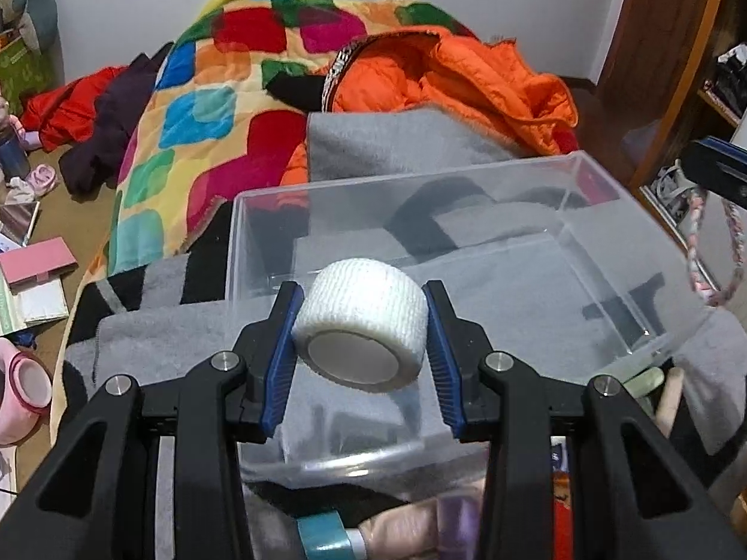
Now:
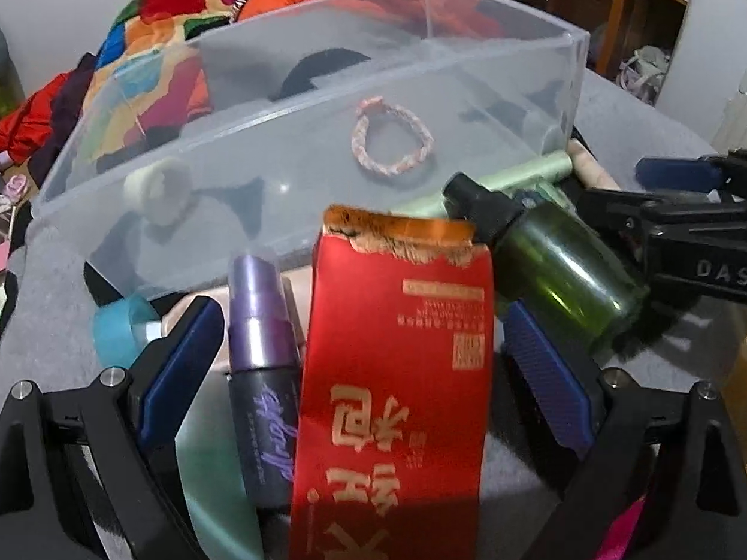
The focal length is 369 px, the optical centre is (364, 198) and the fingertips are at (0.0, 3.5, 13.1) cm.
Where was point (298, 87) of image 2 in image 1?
[426, 228]
